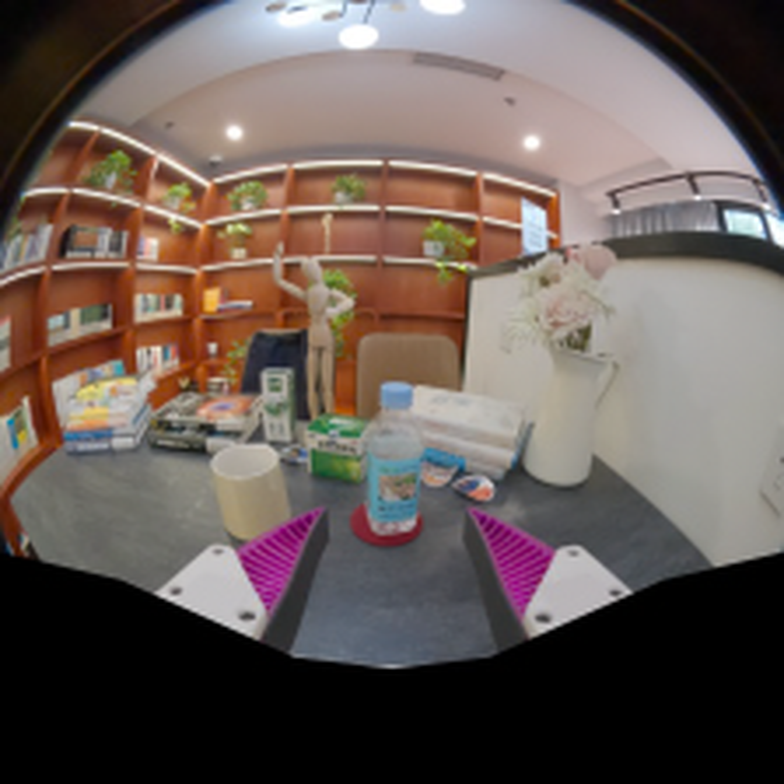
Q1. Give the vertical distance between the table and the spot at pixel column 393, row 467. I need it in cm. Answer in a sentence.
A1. Its height is 9.7 cm.

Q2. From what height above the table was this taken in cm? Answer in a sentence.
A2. It's 25.6 cm up.

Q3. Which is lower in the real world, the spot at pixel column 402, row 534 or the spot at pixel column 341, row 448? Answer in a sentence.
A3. It's the spot at pixel column 402, row 534.

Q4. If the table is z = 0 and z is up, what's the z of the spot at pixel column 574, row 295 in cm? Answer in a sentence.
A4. Its height is 28.4 cm.

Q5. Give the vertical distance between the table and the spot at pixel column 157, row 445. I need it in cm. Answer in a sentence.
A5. Its height is 0.0 cm.

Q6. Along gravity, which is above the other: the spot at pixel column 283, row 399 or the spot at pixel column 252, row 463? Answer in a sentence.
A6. The spot at pixel column 283, row 399 is higher.

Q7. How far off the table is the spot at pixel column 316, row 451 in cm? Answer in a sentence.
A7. Its height is 3.9 cm.

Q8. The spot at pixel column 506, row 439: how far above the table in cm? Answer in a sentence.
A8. It's 6.4 cm up.

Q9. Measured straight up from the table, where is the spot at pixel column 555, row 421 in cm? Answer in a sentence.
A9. It's 10.2 cm up.

